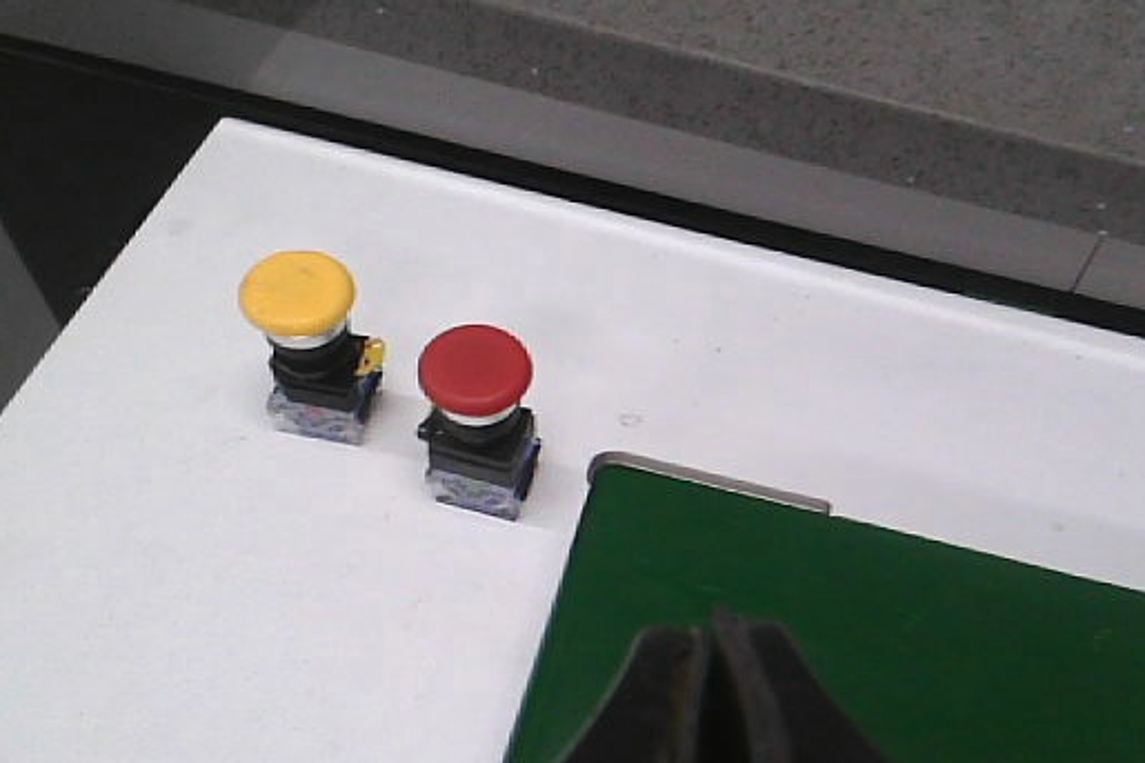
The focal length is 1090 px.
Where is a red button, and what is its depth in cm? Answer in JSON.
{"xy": [472, 372], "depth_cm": 36.6}
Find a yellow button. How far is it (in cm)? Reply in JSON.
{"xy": [299, 294], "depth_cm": 37.7}
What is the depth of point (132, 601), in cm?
38.6
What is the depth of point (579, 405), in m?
0.455
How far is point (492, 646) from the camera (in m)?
0.391
